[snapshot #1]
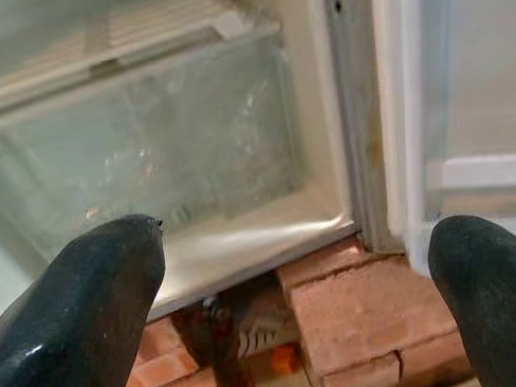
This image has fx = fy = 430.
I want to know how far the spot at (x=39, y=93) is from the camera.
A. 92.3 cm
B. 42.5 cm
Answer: B
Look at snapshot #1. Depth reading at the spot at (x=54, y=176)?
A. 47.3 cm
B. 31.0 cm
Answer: A
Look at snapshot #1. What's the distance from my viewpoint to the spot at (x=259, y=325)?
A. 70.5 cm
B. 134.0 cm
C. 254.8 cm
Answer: A
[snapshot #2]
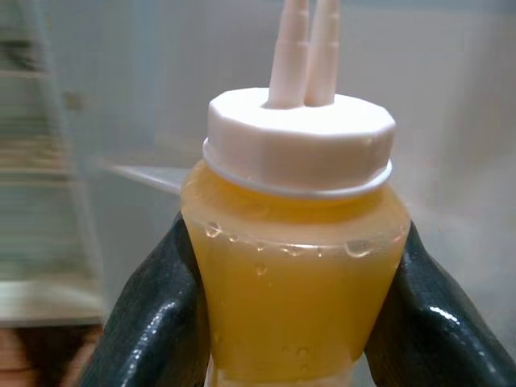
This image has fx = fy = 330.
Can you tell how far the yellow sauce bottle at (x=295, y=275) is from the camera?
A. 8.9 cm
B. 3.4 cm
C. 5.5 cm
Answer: C
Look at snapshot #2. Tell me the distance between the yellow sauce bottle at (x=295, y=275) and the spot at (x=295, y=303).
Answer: 0.6 cm
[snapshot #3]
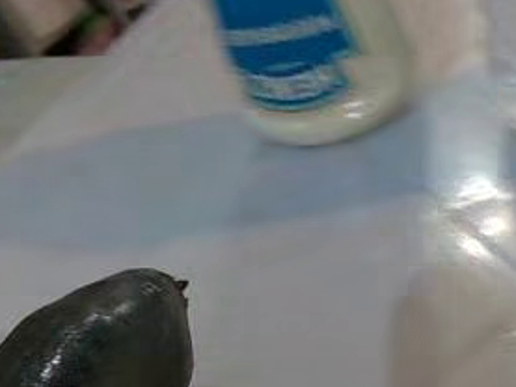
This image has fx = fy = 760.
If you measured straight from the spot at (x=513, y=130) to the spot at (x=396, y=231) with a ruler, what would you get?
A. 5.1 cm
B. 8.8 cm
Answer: A
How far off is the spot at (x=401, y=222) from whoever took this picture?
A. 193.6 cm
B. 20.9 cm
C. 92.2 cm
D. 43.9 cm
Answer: B
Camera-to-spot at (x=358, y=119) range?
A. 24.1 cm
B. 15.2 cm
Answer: A
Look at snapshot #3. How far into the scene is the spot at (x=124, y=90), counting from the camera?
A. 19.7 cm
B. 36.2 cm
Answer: B
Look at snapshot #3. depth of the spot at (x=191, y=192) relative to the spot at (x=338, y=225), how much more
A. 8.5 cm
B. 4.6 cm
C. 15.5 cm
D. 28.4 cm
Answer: B
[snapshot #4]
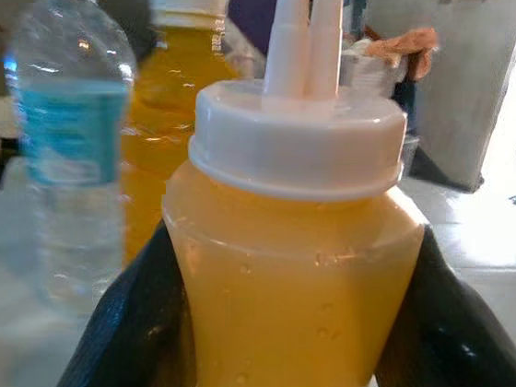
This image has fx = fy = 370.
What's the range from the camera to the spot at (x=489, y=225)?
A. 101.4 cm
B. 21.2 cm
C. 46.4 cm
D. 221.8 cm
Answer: C
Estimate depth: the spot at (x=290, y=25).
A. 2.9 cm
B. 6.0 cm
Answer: B
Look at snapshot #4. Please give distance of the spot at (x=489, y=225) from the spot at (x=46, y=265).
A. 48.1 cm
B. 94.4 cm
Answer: A
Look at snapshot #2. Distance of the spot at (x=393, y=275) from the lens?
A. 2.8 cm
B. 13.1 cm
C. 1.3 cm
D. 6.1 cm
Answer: D
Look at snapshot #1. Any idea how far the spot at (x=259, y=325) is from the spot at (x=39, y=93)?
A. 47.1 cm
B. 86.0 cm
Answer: A
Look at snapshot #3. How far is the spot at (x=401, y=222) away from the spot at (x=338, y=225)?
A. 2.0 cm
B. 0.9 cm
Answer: A
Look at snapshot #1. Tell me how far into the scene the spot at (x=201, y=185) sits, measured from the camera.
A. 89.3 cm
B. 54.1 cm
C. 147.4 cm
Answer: B
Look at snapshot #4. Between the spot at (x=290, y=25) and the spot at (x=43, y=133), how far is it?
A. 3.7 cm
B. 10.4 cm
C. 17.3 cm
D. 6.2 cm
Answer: C
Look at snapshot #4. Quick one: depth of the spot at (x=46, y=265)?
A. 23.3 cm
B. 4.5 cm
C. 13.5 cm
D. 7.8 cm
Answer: A
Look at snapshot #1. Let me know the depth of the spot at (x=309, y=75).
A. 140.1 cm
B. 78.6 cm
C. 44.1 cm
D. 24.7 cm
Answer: C
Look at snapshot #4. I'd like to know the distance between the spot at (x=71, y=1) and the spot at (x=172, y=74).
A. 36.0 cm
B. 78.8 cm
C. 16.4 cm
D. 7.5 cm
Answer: D
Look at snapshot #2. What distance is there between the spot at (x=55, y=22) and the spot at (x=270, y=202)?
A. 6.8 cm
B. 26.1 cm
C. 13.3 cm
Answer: B
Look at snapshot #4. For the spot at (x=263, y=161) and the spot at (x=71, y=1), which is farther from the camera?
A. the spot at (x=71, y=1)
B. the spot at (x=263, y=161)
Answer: A
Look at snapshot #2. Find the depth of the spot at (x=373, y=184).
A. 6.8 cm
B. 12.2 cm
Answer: A
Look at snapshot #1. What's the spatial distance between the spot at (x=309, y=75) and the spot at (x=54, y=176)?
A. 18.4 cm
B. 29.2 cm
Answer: B
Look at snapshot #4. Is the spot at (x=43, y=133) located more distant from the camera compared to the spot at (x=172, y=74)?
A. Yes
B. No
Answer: A
